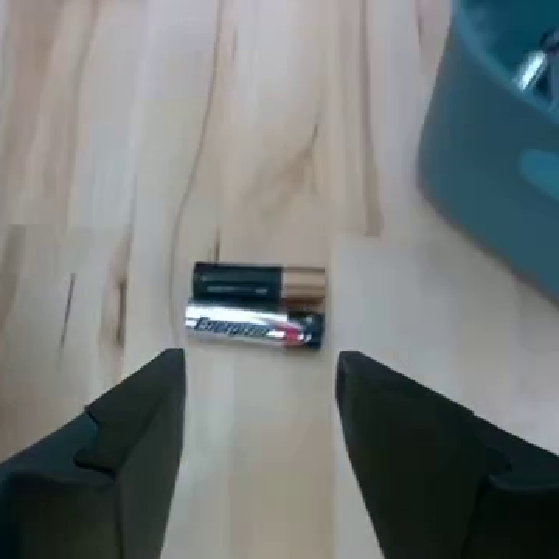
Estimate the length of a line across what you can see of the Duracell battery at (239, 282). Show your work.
Actual size ≈ 4.7 cm
Endpoints: (192, 280), (324, 286)
Apparent size = √((324 − 192)² + (286 − 280)²) = 132 px
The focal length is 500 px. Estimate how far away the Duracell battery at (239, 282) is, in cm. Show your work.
Depth = focal length × actual size ÷ apparent size = 500 × 4.7 ÷ 132 = 17.8 cm
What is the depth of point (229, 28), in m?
0.240
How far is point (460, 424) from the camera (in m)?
0.069
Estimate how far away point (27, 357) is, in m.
0.186
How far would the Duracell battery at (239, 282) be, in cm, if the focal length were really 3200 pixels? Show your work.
Depth = focal length × actual size ÷ apparent size = 3200 × 4.7 ÷ 132 = 113.9 cm
